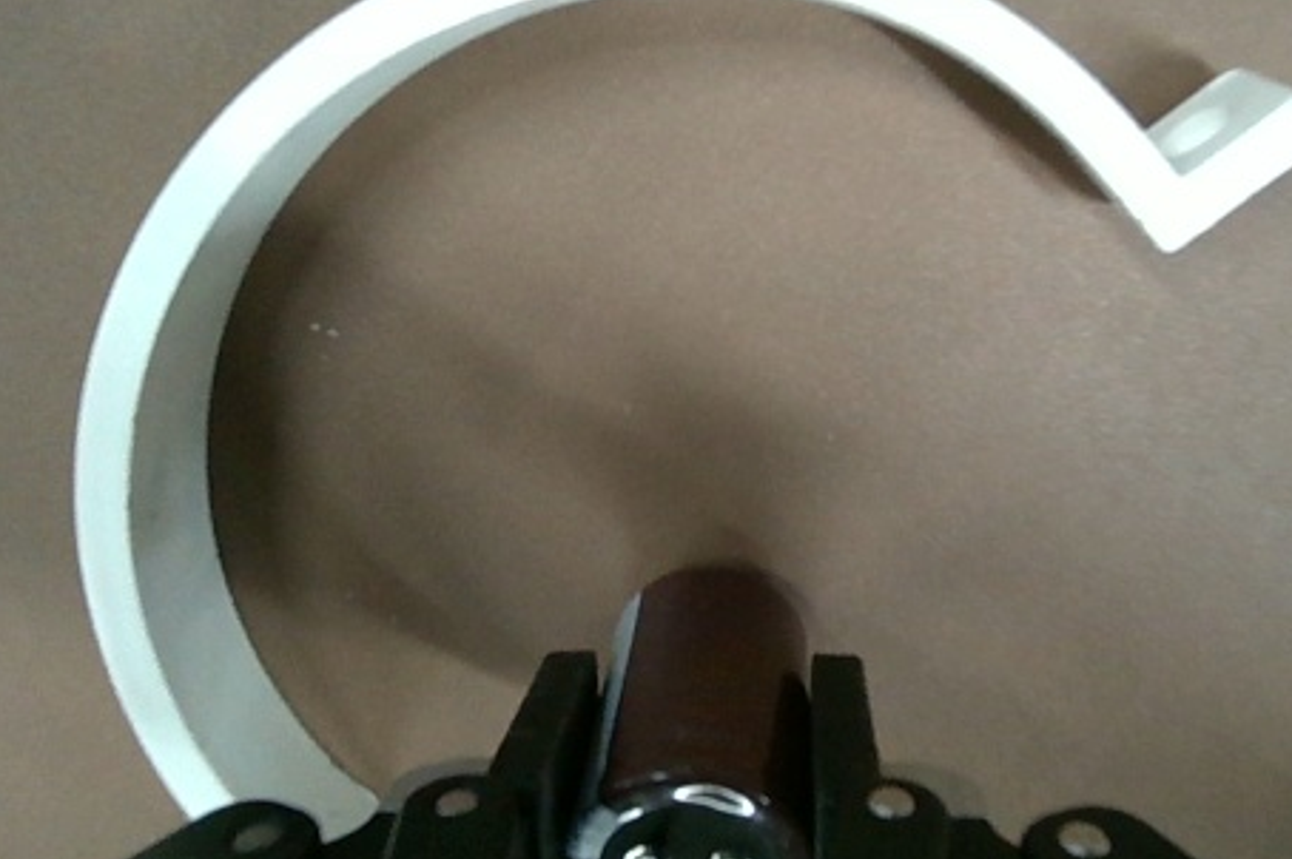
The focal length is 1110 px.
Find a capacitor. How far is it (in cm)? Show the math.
Pixel: (687, 846)
Edges: (596, 765), (809, 765)
Size in the image = 809 − 596 = 213 px
True size ≈ 2.6 cm
Depth = focal length × true size / size in the image = 1110 × 2.6 / 213 = 13.5 cm
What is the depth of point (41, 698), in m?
0.170
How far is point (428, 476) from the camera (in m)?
0.164
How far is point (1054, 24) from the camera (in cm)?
15.4
